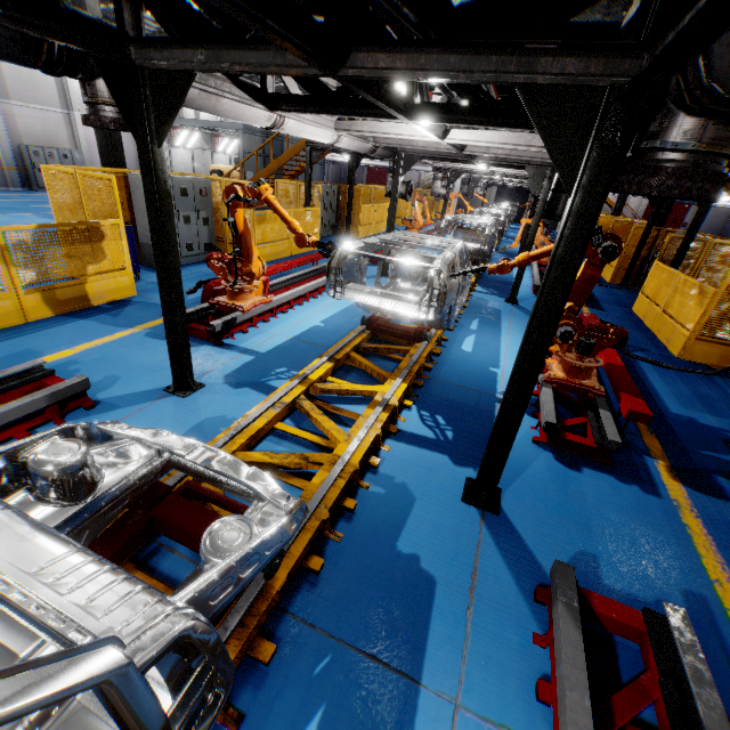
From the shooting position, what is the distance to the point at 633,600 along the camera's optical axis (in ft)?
9.58

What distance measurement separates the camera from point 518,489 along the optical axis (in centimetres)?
387

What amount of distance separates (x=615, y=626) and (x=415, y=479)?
6.16 feet

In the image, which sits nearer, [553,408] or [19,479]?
[19,479]

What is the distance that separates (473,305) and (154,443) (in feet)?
28.8

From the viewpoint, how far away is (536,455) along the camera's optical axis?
174 inches

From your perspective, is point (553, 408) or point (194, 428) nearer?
point (194, 428)

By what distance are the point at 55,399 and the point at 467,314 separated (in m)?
7.94

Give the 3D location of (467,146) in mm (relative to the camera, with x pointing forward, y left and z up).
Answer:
(7684, -2149, 4598)

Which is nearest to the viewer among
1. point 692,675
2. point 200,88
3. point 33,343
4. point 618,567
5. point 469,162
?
point 692,675

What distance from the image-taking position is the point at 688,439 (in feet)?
16.7

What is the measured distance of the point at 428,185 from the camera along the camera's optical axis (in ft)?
151

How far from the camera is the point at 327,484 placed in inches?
130

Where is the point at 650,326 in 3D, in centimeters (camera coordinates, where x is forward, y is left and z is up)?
(967, -757, 101)

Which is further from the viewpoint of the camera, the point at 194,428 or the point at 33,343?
the point at 33,343

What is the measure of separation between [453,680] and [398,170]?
10.8m

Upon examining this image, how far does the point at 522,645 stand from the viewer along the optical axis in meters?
2.54

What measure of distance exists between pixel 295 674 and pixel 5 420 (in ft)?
11.7

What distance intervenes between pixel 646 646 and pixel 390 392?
322 centimetres

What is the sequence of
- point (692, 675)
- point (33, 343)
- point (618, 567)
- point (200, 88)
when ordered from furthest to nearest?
point (33, 343) → point (200, 88) → point (618, 567) → point (692, 675)

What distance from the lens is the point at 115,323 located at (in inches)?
251

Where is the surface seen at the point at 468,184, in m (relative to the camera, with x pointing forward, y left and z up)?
(23.89, -6.76, 11.83)

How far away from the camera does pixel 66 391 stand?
157 inches
